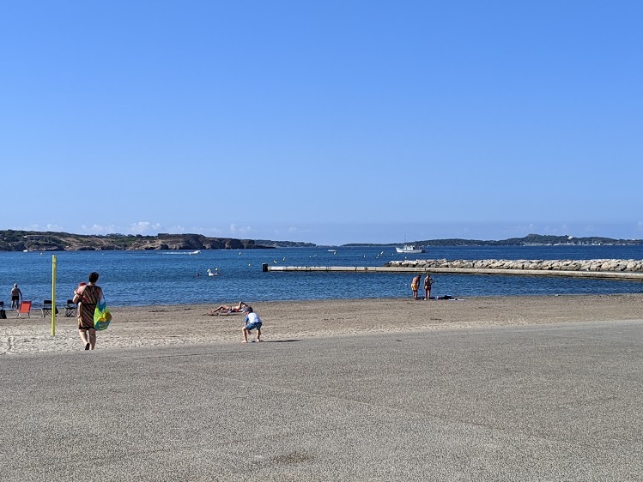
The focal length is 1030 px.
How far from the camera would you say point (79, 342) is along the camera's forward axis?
2394 centimetres

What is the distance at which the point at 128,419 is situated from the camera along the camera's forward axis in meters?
9.90

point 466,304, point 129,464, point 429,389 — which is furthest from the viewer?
point 466,304

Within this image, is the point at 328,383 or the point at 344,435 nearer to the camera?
the point at 344,435

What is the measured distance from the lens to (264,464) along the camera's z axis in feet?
25.5

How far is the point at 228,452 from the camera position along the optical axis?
8254 millimetres

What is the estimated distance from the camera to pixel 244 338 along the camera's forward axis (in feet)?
75.1

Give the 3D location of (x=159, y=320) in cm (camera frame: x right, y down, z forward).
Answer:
(-605, 298, 3965)

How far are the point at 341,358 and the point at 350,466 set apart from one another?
293 inches

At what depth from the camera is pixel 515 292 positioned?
69.7 meters

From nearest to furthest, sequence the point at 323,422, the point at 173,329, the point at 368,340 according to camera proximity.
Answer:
1. the point at 323,422
2. the point at 368,340
3. the point at 173,329

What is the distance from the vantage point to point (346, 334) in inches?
971

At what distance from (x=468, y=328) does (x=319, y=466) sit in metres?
14.7

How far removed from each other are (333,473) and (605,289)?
6916 centimetres

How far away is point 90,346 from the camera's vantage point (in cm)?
1947

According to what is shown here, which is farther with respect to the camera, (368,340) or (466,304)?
(466,304)

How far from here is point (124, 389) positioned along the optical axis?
474 inches

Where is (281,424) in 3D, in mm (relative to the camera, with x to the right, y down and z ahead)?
(-353, 1658, 9435)

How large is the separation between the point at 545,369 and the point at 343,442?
17.9ft

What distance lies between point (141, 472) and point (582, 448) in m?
3.36

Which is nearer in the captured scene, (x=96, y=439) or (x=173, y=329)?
(x=96, y=439)

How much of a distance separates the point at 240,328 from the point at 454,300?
80.4 ft

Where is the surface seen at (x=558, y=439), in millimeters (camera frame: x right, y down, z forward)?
(1965, 1650, 8417)
